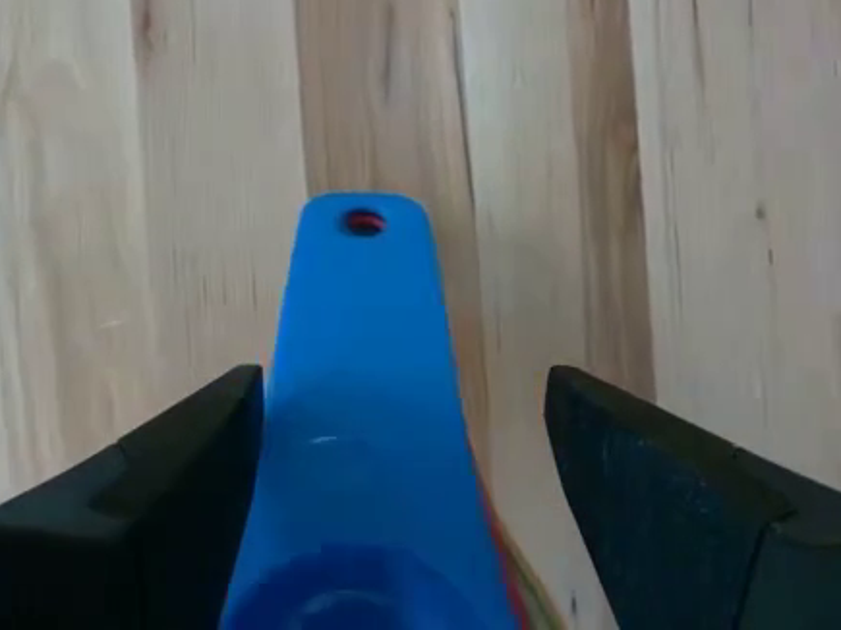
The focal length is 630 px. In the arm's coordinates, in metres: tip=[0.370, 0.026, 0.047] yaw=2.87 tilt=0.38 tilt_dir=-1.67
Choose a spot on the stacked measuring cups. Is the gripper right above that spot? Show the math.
Stacked measuring cups: at (372, 439)
Spot straight below the gripper: (414, 397)
Error right in the picture ≈ -0.007 m
Error up in the picture ≈ -0.005 m
Picture right, in the arm's axes = (cos(yaw), sin(yaw)) = (cos(2.87), sin(2.87)) = (-0.963, 0.268)
Picture up, in the arm's axes = (-sin(yaw), cos(yaw)) = (-0.268, -0.963)
Move = error right × picture right + error up × picture up = -0.007 × (-0.963, 0.268) + (-0.005) × (-0.268, -0.963) = (0.008, 0.003) m
Target = tip + move = (0.370, 0.026) + (0.008, 0.003) = (0.378, 0.029) m
Distance to move = √(0.008² + 0.003²) = 0.009 m
Lined up (within 0.02 m)? 0.009 < 0.02, so yes
